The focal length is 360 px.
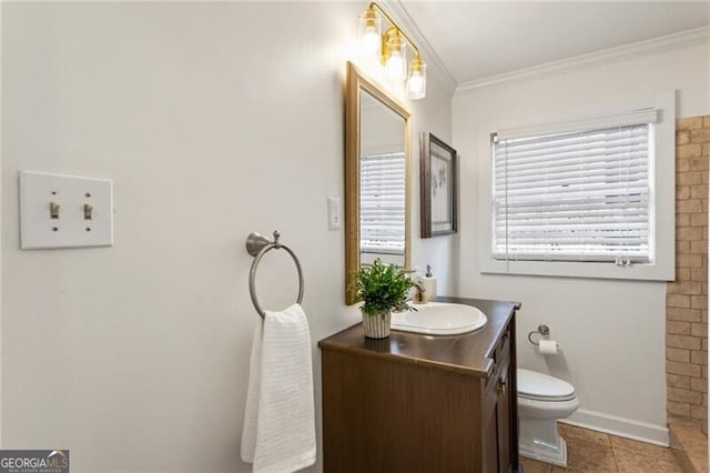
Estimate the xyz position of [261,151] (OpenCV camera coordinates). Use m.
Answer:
(-0.26, -0.23, 1.00)

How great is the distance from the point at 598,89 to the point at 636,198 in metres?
0.71

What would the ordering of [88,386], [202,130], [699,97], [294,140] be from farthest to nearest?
[699,97] > [294,140] > [202,130] > [88,386]

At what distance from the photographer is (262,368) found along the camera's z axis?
0.83 metres

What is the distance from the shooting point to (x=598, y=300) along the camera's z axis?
226 cm

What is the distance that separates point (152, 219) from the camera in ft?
2.38

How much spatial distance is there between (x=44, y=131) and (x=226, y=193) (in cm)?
36

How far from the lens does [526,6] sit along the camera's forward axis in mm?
1734

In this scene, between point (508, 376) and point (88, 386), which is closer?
point (88, 386)

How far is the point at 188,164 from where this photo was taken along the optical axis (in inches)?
31.3

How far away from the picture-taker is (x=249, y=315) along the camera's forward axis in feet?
3.13

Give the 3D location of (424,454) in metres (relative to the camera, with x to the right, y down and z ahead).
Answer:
(0.20, 0.64, 1.06)

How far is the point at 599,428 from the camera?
2.26 m

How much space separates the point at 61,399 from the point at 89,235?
0.90ft

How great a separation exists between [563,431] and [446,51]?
2.44 meters

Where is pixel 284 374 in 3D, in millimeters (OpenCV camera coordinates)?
(-168, 329, 863)

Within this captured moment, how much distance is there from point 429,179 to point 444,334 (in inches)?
40.4

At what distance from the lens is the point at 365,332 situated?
129cm

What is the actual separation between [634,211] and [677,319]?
653 mm

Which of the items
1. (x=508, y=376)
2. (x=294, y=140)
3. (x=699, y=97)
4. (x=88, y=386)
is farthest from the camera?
(x=699, y=97)

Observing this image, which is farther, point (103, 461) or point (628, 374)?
point (628, 374)

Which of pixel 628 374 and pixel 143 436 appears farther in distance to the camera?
pixel 628 374

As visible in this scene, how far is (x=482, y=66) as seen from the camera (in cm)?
235
